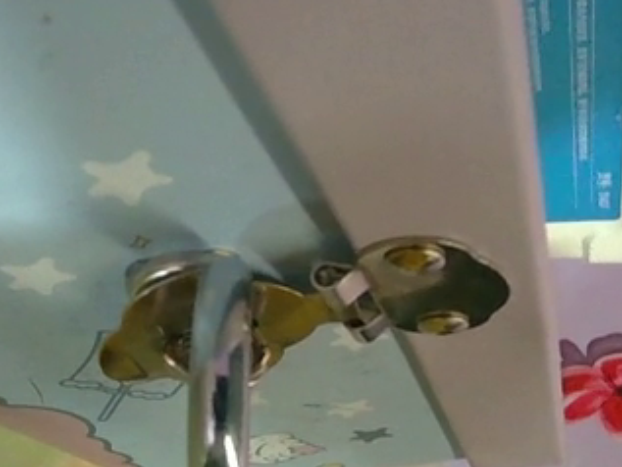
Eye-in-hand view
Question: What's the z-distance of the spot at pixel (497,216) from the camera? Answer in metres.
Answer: about 0.065 metres

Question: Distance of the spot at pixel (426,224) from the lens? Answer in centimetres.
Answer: about 6.6 centimetres

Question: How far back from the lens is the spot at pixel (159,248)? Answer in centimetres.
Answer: about 6.8 centimetres

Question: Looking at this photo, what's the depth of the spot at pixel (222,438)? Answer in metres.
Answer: about 0.063 metres

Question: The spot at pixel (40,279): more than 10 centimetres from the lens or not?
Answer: no

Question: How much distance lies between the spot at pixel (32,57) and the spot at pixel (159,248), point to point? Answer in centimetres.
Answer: about 2.2 centimetres

